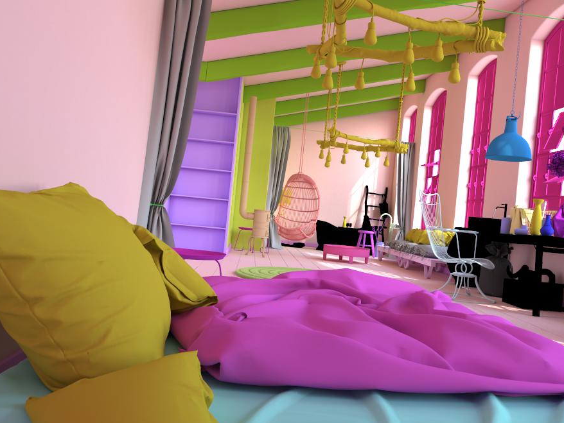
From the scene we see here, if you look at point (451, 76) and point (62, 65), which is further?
point (451, 76)

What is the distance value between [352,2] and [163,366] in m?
3.58

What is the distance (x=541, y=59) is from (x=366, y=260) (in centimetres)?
469

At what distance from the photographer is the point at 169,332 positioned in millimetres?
2455

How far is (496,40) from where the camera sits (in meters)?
4.62

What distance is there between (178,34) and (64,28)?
2.29m

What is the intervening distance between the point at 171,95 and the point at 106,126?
4.59ft

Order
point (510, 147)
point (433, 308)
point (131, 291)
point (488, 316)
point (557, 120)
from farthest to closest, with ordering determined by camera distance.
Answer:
point (557, 120)
point (510, 147)
point (488, 316)
point (433, 308)
point (131, 291)

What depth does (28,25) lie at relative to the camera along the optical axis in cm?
217

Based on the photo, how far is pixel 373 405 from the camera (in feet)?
5.56

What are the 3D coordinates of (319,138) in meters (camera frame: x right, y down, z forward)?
(0.98, -1.89, 14.86)

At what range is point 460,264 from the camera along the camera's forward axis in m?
7.79

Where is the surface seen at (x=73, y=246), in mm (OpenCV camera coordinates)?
(-591, 98, 1624)

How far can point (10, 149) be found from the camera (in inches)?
83.3

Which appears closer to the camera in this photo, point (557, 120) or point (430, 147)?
point (557, 120)

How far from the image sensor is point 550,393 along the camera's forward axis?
6.19 feet

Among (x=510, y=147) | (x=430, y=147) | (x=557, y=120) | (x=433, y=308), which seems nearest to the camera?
(x=433, y=308)

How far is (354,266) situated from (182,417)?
876 centimetres

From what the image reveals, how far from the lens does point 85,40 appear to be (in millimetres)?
2844

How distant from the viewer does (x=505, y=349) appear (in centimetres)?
196

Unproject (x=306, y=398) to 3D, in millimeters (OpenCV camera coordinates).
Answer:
(73, 570, 1730)

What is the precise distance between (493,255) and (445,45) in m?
4.02

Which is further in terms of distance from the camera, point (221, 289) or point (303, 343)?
point (221, 289)
